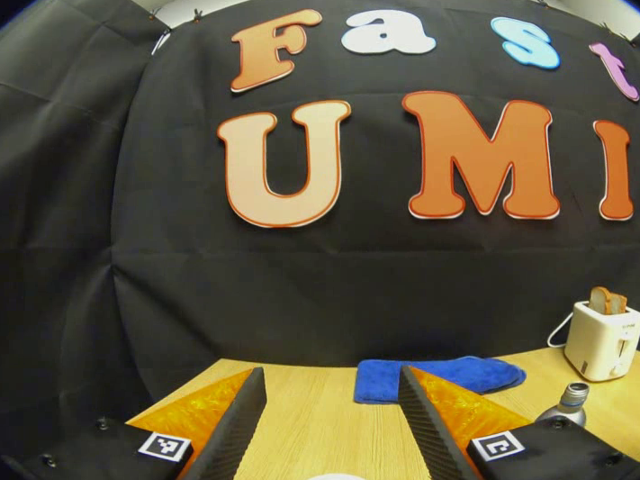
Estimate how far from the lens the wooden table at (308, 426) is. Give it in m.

Around 0.414m.

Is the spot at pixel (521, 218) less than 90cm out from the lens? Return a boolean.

true

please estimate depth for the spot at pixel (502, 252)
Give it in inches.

The spot at pixel (502, 252) sits about 21.0in away.

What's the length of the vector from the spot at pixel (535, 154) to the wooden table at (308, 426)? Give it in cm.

About 78.2cm.

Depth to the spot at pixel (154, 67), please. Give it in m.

I'd say 0.654m.

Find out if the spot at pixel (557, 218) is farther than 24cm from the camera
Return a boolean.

true

